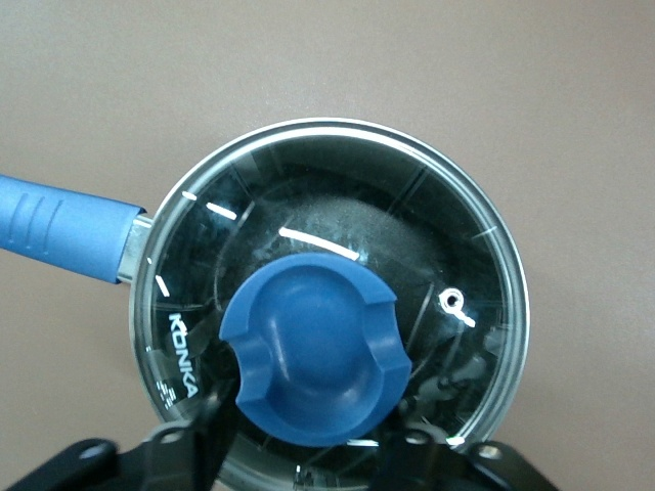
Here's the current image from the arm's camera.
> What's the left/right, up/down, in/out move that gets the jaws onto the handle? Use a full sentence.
To touch the handle, the robot must shift its gripper 10.7 cm left, 6.9 cm up and 2.0 cm forward.
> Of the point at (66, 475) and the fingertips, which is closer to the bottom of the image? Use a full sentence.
The point at (66, 475) is nearer the bottom of the image than the fingertips.
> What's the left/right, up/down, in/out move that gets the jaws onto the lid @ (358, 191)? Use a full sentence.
To touch the lid @ (358, 191), the robot must shift its gripper 2.2 cm right, 8.6 cm up and 0.3 cm forward.
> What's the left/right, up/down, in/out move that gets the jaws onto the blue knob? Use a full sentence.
To touch the blue knob, the robot must shift its gripper 0.4 cm right, 4.0 cm up and 3.2 cm back.
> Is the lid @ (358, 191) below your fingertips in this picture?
No.
